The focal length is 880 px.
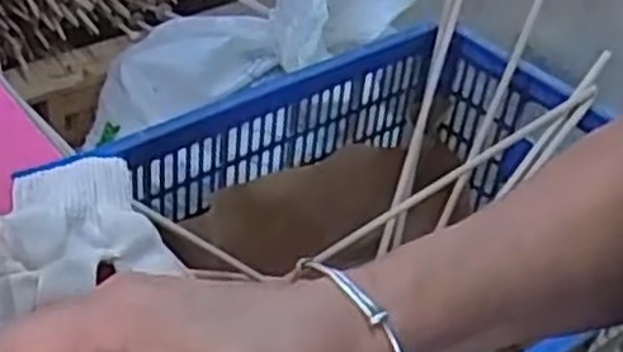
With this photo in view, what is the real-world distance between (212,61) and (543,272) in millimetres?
1099

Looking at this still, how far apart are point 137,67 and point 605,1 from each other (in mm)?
1173

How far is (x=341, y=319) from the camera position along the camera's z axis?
12.67 inches

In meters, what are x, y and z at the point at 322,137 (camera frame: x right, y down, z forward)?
(0.014, -0.051, 1.190)

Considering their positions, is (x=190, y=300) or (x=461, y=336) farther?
(x=461, y=336)

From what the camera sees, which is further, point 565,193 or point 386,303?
point 565,193

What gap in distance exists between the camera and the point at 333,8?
132.5cm

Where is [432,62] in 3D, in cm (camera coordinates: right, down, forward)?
(16.0, -15.2, 120.5)

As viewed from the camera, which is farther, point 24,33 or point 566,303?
point 24,33

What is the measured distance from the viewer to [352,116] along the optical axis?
1.20 metres

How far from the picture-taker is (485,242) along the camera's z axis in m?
0.37

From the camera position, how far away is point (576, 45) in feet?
6.45

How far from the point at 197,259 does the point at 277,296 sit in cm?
73.0

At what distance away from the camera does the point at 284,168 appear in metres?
1.16

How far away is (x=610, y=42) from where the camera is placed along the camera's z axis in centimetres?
203.0

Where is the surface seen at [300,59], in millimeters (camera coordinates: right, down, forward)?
(-17, -175, 1316)

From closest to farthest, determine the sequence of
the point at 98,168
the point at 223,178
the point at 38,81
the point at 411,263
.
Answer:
1. the point at 411,263
2. the point at 98,168
3. the point at 223,178
4. the point at 38,81

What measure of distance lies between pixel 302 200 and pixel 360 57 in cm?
20.5

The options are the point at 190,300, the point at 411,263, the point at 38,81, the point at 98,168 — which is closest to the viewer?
the point at 190,300

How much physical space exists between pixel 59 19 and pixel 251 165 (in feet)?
1.88

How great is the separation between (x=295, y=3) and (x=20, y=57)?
1.693 feet

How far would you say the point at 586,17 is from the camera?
202.6 centimetres

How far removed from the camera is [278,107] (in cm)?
109.3
